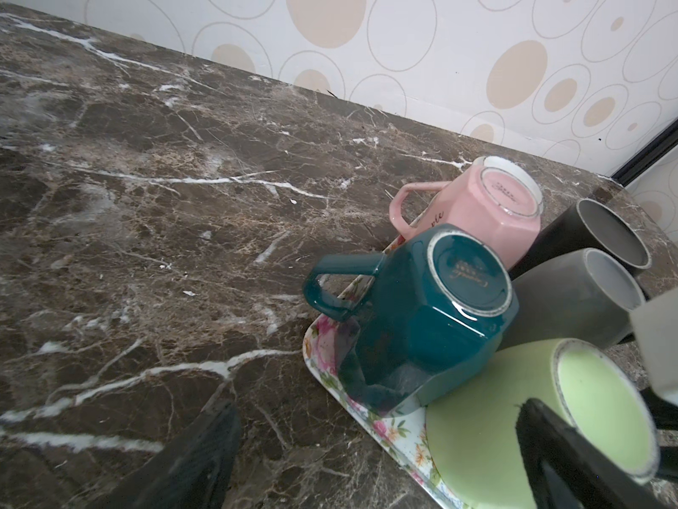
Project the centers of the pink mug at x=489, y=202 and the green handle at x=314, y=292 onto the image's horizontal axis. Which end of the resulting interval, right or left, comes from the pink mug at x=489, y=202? right
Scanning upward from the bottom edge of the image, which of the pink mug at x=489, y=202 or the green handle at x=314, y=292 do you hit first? the green handle
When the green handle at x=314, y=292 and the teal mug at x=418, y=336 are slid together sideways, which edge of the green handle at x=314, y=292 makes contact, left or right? right
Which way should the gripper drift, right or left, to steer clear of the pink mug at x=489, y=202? left
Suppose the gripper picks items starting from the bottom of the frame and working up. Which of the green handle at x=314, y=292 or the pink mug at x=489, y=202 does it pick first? the green handle
